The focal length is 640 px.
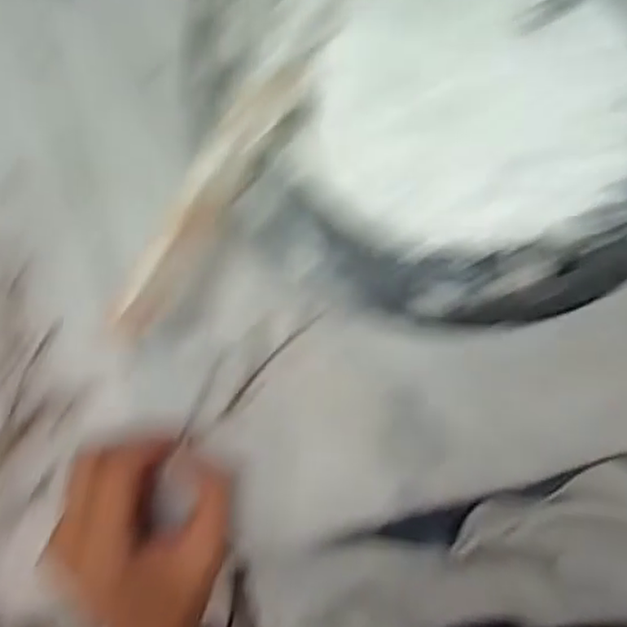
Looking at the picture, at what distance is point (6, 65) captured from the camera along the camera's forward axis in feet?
1.25

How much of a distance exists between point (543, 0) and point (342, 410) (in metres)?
0.25

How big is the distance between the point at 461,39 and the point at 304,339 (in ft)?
0.61

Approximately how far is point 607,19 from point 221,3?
0.642ft

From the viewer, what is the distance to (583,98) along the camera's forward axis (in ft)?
1.00

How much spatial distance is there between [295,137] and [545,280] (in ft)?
0.47

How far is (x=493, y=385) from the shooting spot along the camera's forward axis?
0.37 m

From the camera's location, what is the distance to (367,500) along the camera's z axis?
388 mm

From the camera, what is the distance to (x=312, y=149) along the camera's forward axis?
1.059 ft

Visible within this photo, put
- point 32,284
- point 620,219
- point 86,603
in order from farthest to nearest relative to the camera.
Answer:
point 32,284, point 86,603, point 620,219

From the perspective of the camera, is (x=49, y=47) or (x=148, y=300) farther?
(x=49, y=47)

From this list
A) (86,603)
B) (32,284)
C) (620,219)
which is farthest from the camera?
(32,284)

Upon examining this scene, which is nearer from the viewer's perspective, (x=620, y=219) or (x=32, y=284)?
(x=620, y=219)

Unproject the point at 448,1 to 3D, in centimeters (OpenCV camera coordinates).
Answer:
(7.0, -16.0, 31.2)

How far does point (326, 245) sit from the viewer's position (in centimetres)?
33.3

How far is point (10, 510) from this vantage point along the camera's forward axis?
0.43 m

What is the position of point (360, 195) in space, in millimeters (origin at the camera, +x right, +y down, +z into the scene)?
(24, -61, 323)

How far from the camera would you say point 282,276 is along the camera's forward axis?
0.35 m

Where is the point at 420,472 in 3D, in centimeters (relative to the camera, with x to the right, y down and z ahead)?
(6.1, 8.9, 38.1)

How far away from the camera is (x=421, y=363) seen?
1.217 feet

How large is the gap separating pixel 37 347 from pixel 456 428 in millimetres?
260

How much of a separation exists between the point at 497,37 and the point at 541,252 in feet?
0.36

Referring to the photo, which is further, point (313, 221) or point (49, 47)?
point (49, 47)
